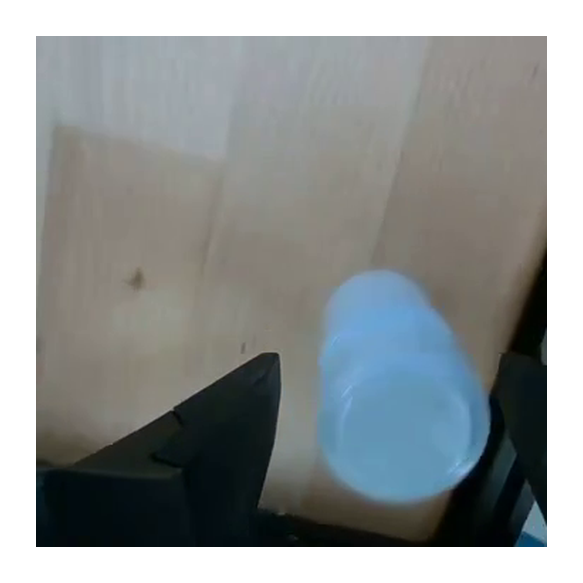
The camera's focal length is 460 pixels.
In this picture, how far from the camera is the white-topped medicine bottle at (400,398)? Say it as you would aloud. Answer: eight centimetres
